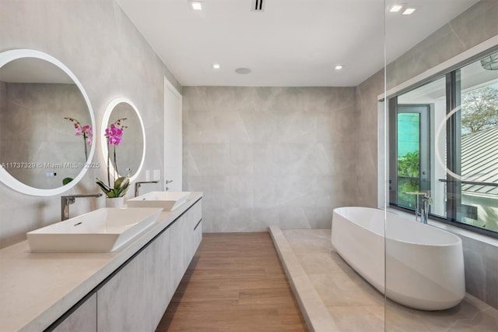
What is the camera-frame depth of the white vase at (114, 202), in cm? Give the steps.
Opposite edges: (105, 202), (124, 202)
True size across the view ≈ 13.9 cm
Apparent size = 124 - 105 = 19 px
Focal length ≈ 230 px
Distance = focal length * true size / apparent size = 230 * 13.9 / 19 = 168.3 cm
